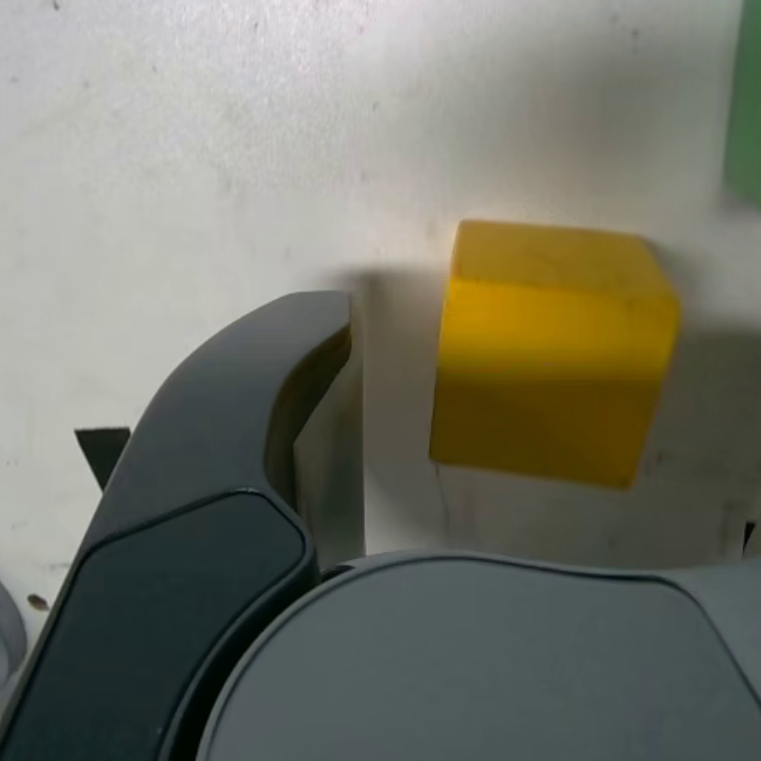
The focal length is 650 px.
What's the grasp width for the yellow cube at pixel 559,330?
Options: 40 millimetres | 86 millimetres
40 millimetres

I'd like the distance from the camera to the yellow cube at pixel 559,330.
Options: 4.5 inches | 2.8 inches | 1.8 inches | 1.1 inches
4.5 inches

